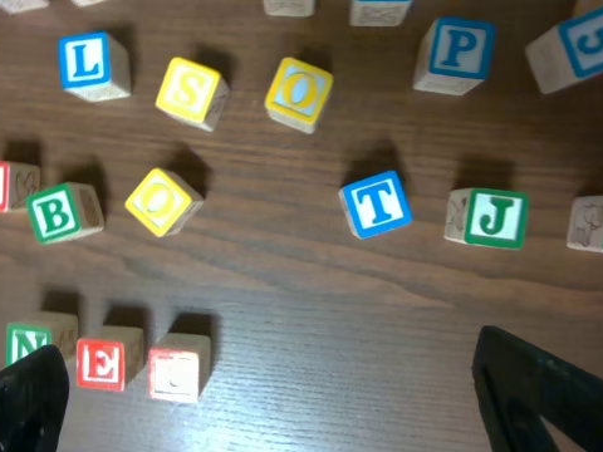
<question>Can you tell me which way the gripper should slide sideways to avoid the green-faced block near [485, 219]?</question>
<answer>left</answer>
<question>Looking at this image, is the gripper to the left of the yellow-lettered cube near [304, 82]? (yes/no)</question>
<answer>yes</answer>
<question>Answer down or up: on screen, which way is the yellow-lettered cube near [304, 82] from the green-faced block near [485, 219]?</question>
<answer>up</answer>
